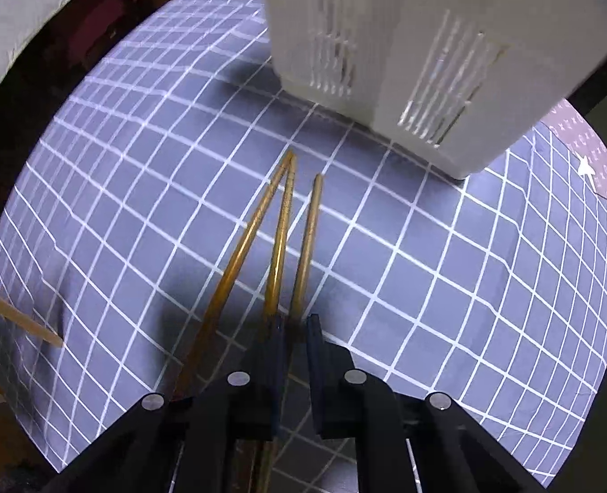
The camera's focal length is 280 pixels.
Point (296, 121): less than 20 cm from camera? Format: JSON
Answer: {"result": true}
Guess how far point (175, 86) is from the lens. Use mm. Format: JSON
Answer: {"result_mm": 166}
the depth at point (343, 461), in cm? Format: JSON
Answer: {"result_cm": 11.4}
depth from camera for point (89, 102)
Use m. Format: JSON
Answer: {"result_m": 0.173}
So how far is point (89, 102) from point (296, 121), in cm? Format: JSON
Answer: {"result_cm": 20.4}
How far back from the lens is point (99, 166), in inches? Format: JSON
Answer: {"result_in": 6.1}
